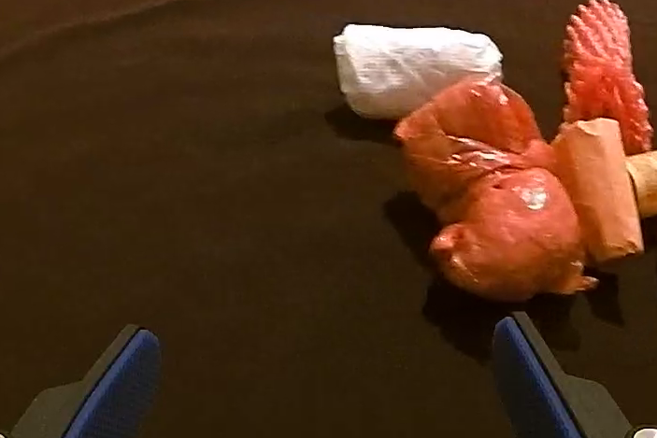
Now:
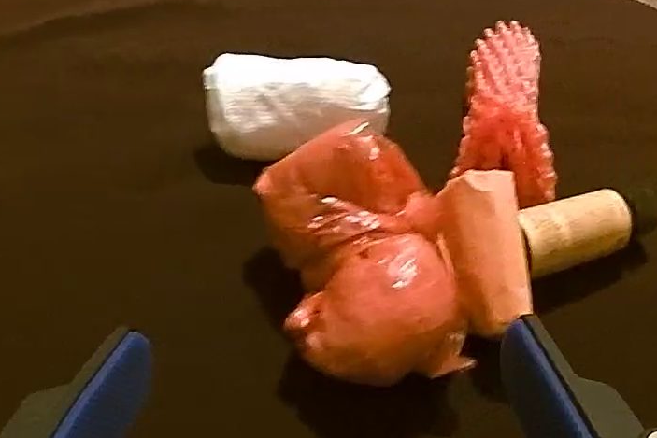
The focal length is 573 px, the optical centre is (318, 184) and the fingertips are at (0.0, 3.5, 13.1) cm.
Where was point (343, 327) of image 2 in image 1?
[485, 246]
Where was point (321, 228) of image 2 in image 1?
[459, 164]
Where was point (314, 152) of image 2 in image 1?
[450, 99]
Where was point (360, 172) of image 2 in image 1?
[491, 116]
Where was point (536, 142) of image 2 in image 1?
[634, 98]
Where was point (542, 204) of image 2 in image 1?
[641, 153]
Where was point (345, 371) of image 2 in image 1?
[487, 286]
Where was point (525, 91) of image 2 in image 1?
[621, 55]
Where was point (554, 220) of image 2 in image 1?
[654, 166]
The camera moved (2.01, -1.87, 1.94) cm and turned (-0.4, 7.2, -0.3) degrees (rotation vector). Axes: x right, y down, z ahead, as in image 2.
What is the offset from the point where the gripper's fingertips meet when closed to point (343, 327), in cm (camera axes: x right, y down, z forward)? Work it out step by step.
In image 1: (485, 246)
Lens distortion: small
Corrected for the turn = (485, 246) rotated by (0.4, -7.2, 0.3) degrees = (409, 241)
Parallax in y = 241 − 327 = -86 px
Pixels from centre = 241 − 184 = 57 px
Depth = (focal length × move down − pixels from centre × move ahead) / parallax = (573 × (-1.87) − 57 × 1.94) / (-86) = (-1071.51 − 110.58) / (-86) = -1182.09 / (-86) = 13.7 cm
Right of the camera = (x − centre x) × depth / focal length = (343 − 318) × 13.7 / 573 = 0.6 cm
Down from the camera = (y − centre y) × depth / focal length = (327 − 184) × 13.7 / 573 = 3.4 cm
From the fingertips = (right, down, depth) − fingertips = (0.6, 3.4, 13.7) − (0.0, 3.5, 13.1) = (0.6, -0.1, 0.6) cm
Between the fingers? maybe
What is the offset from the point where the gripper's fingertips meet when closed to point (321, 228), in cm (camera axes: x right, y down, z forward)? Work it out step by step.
In image 1: (459, 164)
Lens distortion: small
Corrected for the turn = (459, 164) rotated by (0.4, -7.2, 0.3) degrees = (385, 161)
Parallax in y = 161 − 228 = -67 px
Pixels from centre = 161 − 184 = -23 px
Depth = (focal length × move down − pixels from centre × move ahead) / parallax = (573 × (-1.87) − (-23) × 1.94) / (-67) = (-1071.51 − (-44.62)) / (-67) = -1026.89 / (-67) = 15.3 cm
Right of the camera = (x − centre x) × depth / focal length = (321 − 318) × 15.3 / 573 = 0.1 cm
Down from the camera = (y − centre y) × depth / focal length = (228 − 184) × 15.3 / 573 = 1.2 cm
From the fingertips = (right, down, depth) − fingertips = (0.1, 1.2, 15.3) − (0.0, 3.5, 13.1) = (0.1, -2.3, 2.2) cm
Between the fingers? no
